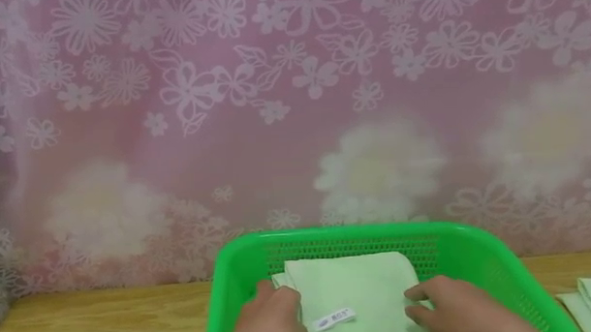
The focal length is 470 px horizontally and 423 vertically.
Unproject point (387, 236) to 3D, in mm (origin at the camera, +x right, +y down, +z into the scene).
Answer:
(128, 110, 682)

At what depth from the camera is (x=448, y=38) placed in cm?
55.7

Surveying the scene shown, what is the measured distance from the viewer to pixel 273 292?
1.547ft

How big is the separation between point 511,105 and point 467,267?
239mm

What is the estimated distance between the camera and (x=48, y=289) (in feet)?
2.29

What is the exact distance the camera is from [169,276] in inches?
27.90

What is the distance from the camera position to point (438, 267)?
69.7 centimetres

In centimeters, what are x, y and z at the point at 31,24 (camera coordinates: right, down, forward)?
(-25.9, -15.5, 42.6)

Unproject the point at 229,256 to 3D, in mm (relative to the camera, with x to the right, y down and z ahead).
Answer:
(-90, 135, 621)

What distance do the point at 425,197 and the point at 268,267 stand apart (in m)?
0.25

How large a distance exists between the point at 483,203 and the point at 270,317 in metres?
0.40

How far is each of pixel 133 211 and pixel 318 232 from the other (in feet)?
0.87

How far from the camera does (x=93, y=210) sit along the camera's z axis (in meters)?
0.62

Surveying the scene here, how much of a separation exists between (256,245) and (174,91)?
0.875ft

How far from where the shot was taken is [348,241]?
682 millimetres

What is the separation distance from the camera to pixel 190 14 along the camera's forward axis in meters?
0.51

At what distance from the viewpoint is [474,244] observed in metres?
0.65

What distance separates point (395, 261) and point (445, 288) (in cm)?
15.5
